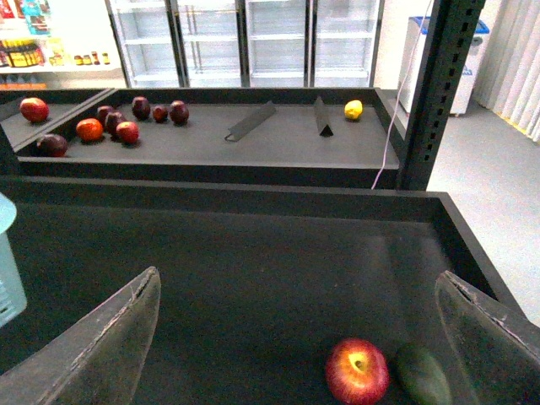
Depth-wise, along the approach, the apple near [357, 369] lies in front of the fingers by 188 mm.
Lining up the fingers on the apple near [357, 369] means moving them 102 mm right and 320 mm down.
